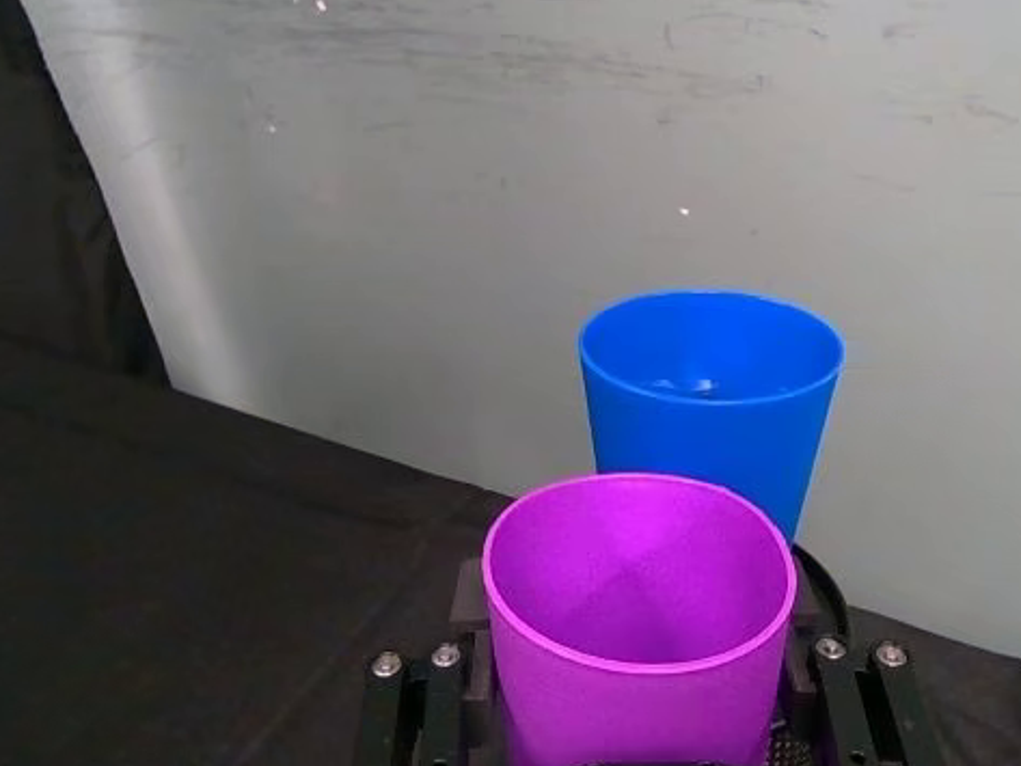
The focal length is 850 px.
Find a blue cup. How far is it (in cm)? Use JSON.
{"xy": [672, 365], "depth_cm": 22.5}
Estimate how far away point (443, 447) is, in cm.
90.5
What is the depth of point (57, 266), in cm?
80.8
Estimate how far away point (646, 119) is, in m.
0.62
